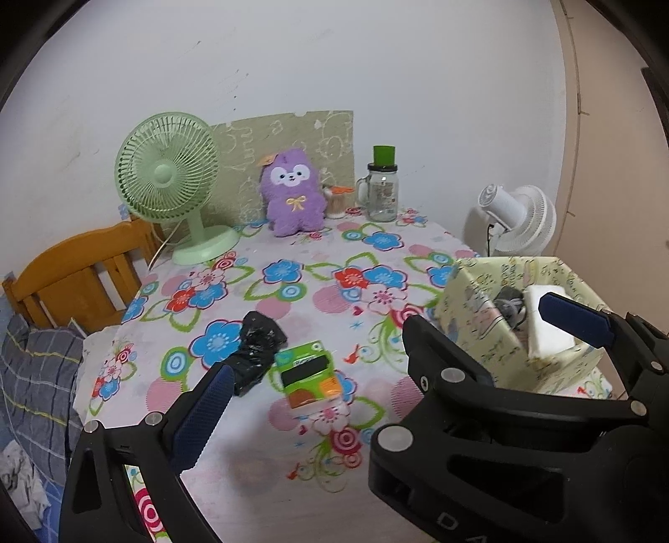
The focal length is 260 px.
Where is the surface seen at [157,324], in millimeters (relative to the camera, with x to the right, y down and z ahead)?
(-295, 53, 346)

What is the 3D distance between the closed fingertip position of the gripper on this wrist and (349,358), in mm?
171

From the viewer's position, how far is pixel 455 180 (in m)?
0.761

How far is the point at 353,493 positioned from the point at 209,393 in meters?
0.169

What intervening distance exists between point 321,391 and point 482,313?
0.551 ft

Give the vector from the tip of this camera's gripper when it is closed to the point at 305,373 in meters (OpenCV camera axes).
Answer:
(-0.032, 0.047, 0.119)

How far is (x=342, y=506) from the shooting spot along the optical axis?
160 mm

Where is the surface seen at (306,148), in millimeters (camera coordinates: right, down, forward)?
(-82, -381, 603)

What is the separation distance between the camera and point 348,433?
21.9 centimetres

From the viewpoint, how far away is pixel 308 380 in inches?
9.55

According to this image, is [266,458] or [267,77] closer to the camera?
[266,458]

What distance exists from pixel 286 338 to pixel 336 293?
0.419 ft

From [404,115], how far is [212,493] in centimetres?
88.2

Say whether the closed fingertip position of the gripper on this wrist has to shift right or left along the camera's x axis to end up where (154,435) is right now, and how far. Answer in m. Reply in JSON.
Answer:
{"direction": "left", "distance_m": 0.058}

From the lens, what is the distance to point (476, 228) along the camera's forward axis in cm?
90.1

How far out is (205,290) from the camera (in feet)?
1.375

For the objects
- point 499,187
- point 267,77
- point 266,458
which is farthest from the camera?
point 499,187

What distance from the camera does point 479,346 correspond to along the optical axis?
21.7 centimetres

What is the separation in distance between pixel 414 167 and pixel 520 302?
59.5cm

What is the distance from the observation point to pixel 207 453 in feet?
0.639

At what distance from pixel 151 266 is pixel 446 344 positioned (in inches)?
29.27

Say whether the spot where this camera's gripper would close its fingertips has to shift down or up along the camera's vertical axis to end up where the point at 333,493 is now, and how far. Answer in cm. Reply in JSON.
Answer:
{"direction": "down", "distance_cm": 13.7}

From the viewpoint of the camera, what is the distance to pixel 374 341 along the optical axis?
31.4 cm

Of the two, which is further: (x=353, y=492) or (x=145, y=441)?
(x=353, y=492)

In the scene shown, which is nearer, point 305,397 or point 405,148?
point 305,397

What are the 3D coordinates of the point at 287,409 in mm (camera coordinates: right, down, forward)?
(-51, 121, 242)

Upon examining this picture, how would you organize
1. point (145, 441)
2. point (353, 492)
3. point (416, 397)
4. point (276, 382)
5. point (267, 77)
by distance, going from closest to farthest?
point (145, 441)
point (353, 492)
point (416, 397)
point (276, 382)
point (267, 77)
